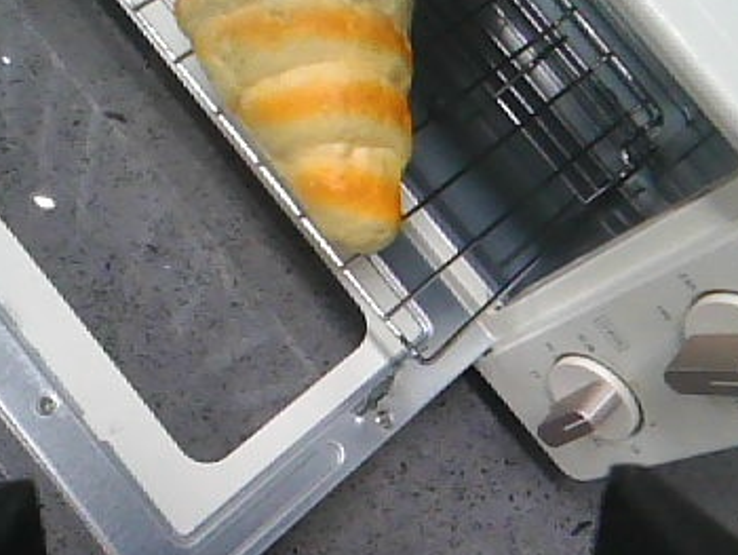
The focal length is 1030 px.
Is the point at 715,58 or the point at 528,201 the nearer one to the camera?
the point at 715,58

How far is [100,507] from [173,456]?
0.098 ft

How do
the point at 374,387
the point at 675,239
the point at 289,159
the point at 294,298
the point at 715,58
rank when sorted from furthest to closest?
the point at 294,298, the point at 374,387, the point at 289,159, the point at 675,239, the point at 715,58

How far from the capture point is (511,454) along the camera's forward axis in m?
0.446

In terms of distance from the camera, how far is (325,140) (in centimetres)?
33.4

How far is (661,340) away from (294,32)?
15.2 cm

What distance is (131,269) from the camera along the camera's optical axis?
0.403 m

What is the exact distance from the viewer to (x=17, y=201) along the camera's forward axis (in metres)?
0.393

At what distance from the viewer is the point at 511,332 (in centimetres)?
39.2

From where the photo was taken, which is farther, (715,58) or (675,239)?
(675,239)

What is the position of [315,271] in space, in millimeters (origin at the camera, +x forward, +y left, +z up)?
(436, 23, 3)

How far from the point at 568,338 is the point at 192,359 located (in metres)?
0.144

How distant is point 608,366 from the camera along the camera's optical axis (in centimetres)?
35.5

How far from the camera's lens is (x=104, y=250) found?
1.314ft

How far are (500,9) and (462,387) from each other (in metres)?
0.176

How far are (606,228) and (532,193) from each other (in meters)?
0.035

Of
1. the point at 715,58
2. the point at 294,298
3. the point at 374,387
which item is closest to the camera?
the point at 715,58

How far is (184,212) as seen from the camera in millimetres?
420

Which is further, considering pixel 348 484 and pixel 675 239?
pixel 348 484

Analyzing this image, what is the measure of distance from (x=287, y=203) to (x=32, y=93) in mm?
126

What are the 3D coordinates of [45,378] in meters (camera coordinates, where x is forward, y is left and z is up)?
(0.338, 0.107, -0.033)

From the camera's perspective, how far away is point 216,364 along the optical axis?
40.5cm

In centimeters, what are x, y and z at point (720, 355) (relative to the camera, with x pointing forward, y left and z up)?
(30.1, -10.0, -2.2)
